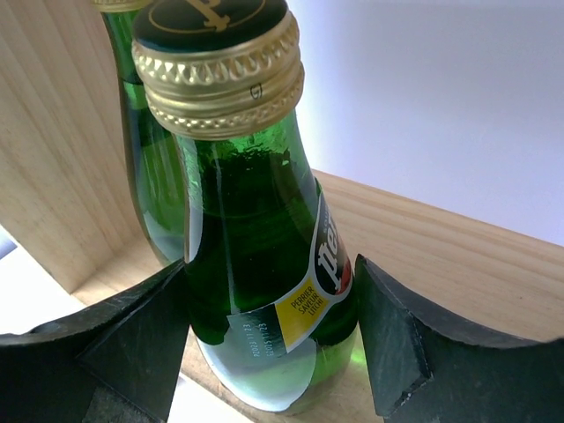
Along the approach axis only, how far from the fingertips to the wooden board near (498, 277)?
0.026 m
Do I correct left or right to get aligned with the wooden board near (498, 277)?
Right
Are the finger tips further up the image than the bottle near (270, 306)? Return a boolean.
True
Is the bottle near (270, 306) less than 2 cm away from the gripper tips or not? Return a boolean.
False
